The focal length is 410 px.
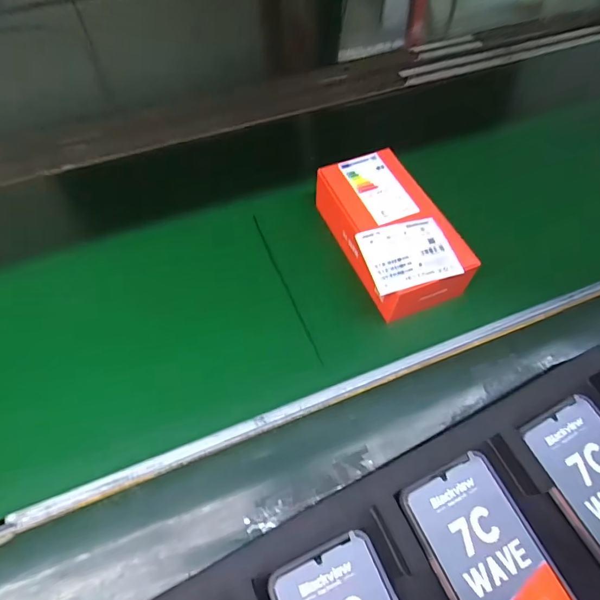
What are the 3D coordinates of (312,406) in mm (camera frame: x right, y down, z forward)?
(11, 97, 375)

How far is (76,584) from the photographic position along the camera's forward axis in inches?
11.98

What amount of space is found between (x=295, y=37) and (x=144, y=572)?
4.370ft

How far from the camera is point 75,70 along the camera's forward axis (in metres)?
1.024

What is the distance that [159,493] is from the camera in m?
0.334

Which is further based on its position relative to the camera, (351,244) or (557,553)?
(351,244)

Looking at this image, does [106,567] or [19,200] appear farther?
[19,200]

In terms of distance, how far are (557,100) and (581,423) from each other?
0.874 metres

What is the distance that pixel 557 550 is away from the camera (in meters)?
0.301

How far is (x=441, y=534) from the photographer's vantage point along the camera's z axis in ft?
0.986

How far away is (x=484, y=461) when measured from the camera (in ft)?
1.067

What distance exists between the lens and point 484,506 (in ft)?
1.021

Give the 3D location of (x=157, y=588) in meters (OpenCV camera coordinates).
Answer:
(-0.106, 0.213, 0.304)

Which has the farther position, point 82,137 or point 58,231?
point 58,231

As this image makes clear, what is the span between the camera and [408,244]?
0.407 metres

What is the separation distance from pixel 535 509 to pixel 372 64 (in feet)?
2.313

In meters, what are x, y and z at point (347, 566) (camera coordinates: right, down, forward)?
(0.033, 0.188, 0.290)

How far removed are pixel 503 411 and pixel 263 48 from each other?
48.61 inches

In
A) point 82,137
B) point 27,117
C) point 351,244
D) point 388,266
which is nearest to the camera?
point 388,266

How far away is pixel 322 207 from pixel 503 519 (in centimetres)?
35.5

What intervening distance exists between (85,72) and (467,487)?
4.009ft

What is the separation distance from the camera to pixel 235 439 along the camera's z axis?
0.360 meters

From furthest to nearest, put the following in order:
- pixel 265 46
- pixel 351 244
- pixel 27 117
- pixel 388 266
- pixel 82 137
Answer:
pixel 265 46 > pixel 27 117 > pixel 82 137 > pixel 351 244 > pixel 388 266
